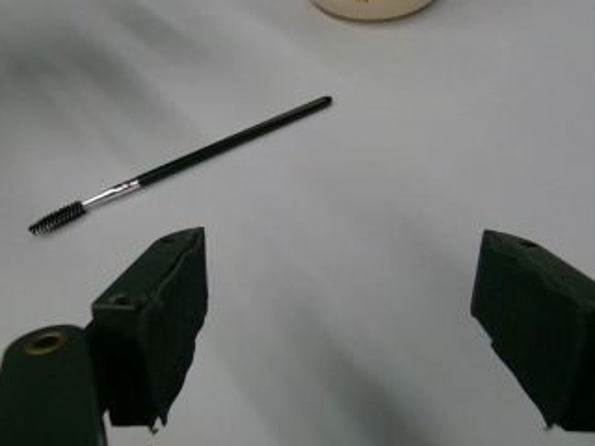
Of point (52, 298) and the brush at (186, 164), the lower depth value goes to point (52, 298).
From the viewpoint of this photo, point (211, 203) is 202 mm away.
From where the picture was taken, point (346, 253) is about 178 mm away.
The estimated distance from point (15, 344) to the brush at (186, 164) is 159 mm.
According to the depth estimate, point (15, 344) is 66 mm from the camera.
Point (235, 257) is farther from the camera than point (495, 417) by 47 mm.
